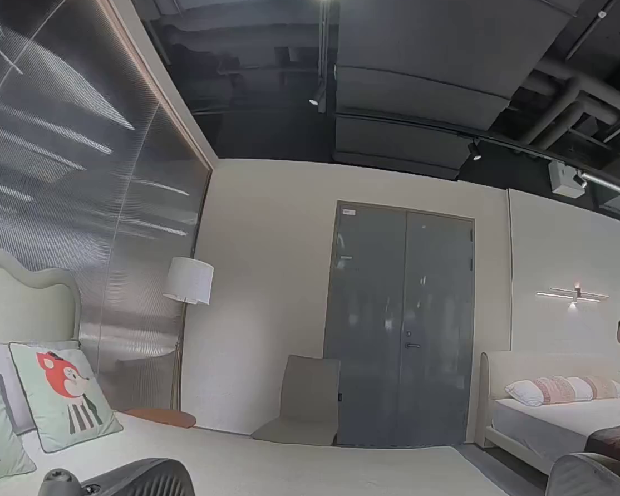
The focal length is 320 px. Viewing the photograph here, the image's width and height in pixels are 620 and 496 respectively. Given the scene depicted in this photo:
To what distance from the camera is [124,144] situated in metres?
1.890

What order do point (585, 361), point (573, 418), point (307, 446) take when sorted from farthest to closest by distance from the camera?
1. point (585, 361)
2. point (573, 418)
3. point (307, 446)

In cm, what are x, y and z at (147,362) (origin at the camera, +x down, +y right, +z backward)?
(82.1, -131.3, -220.6)

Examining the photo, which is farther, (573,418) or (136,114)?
(136,114)

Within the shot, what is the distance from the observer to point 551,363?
2300mm

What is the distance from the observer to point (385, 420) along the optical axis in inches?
99.31

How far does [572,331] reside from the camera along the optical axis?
2537 mm

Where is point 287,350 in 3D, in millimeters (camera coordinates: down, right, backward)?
(914, -223, -2758)

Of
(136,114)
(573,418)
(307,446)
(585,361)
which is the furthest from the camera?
(585,361)

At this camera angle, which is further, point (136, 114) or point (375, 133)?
point (375, 133)

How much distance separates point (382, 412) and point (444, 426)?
641mm

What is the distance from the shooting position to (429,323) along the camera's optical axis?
274.6 cm

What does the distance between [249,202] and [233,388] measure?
1.801m

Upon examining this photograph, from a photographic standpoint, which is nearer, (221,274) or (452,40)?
(452,40)

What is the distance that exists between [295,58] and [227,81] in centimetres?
88.7

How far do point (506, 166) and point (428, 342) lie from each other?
2319 mm

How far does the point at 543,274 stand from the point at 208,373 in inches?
141.29

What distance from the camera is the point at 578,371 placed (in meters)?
2.195

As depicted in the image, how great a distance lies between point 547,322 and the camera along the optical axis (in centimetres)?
260.5

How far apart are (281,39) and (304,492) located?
3278 mm

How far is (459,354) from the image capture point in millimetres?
2633

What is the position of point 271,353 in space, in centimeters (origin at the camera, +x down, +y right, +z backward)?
(93.2, -36.7, -275.9)

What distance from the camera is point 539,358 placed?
7.726ft
